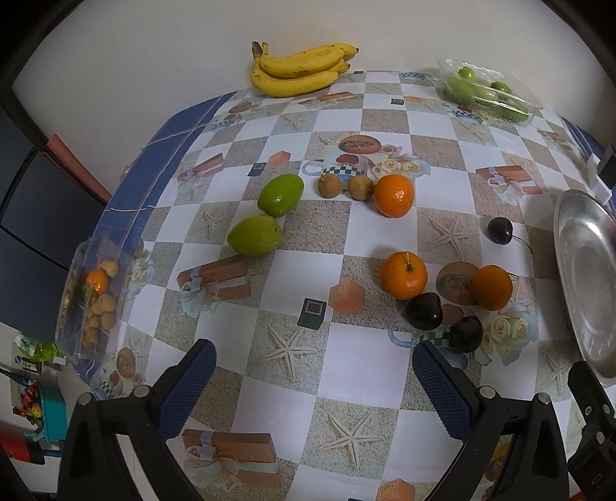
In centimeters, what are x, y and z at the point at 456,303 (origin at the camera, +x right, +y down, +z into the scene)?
(12.1, 2.7, 17.0)

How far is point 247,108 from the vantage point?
373 mm

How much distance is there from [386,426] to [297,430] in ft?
0.232

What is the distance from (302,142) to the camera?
284 millimetres

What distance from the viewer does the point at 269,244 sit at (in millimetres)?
208

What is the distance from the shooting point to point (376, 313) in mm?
183

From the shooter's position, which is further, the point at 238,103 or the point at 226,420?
the point at 238,103

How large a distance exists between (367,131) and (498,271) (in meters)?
0.233

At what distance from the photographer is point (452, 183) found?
21.1cm

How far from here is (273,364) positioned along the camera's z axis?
18.6 centimetres

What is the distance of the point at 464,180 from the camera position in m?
0.209

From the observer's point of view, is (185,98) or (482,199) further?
(185,98)

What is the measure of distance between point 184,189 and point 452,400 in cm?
38.8

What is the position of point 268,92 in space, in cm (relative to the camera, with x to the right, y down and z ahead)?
(-8.4, -34.2, 35.3)

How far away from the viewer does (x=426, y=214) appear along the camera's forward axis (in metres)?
0.207

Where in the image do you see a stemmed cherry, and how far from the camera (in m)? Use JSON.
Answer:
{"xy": [499, 230], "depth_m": 0.167}

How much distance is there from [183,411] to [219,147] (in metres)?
0.383

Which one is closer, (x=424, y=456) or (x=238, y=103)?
(x=424, y=456)
